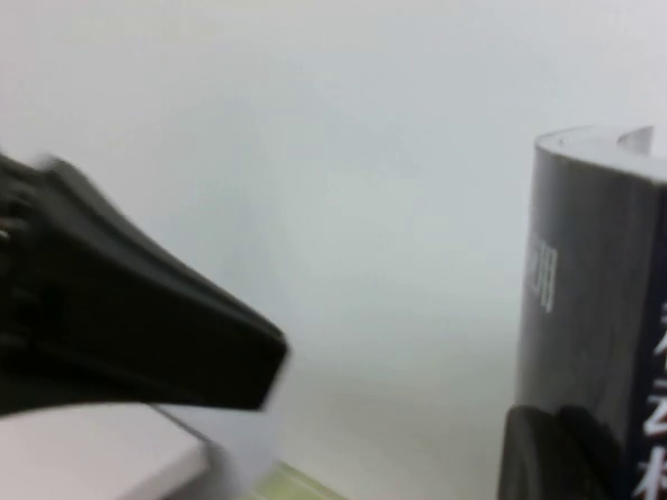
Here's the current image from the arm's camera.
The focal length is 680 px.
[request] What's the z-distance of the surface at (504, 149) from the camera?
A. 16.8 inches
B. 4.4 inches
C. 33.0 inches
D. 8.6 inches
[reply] A.
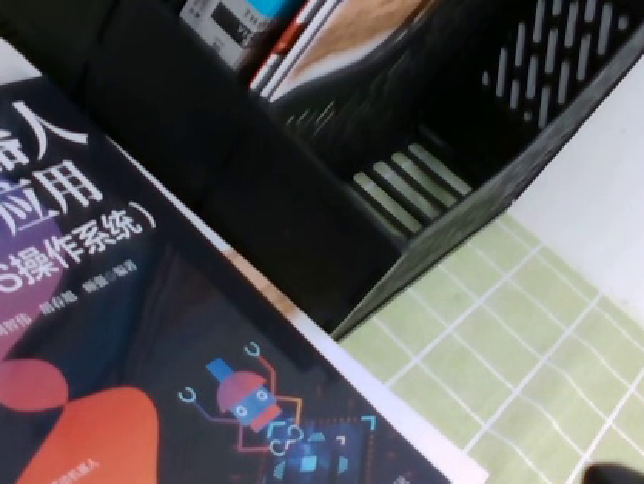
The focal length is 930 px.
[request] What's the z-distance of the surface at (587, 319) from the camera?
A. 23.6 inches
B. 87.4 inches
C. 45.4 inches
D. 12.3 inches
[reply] A.
